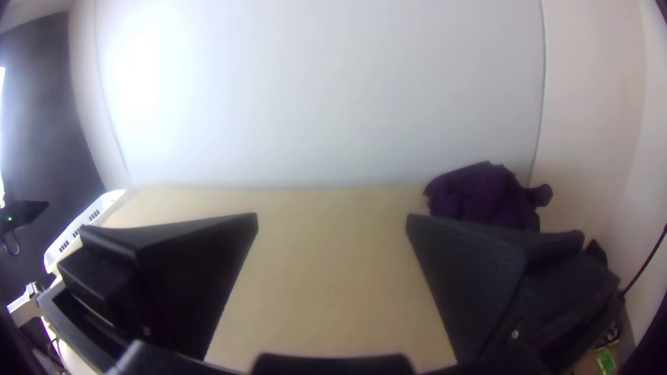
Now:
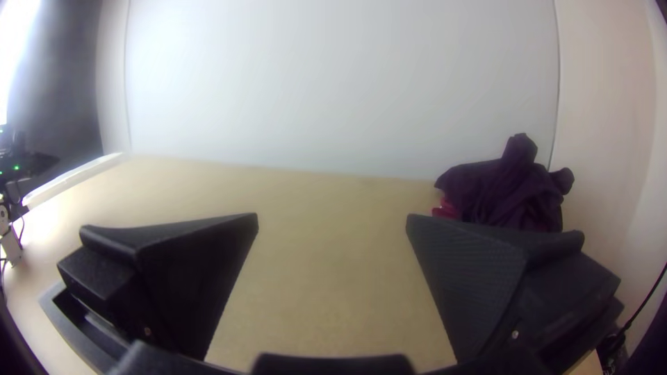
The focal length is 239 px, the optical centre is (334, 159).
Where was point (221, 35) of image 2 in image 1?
[195, 61]
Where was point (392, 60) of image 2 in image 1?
[371, 68]
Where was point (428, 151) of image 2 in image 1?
[415, 152]
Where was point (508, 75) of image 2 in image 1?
[491, 69]
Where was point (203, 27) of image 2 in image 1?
[175, 54]
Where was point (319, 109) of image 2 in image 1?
[306, 125]
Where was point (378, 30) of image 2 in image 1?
[353, 39]
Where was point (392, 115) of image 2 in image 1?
[377, 123]
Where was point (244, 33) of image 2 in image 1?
[217, 57]
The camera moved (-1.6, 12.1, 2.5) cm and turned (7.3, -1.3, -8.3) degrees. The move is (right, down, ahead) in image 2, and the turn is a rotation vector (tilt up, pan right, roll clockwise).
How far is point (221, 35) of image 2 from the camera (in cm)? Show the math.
Same point in image 1: (195, 61)
Lens distortion: too large to triangulate
Depth by eye ~ 66.6 cm
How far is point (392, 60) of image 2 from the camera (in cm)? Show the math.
Same point in image 1: (371, 68)
Lens distortion: too large to triangulate
Depth by eye ~ 58.0 cm
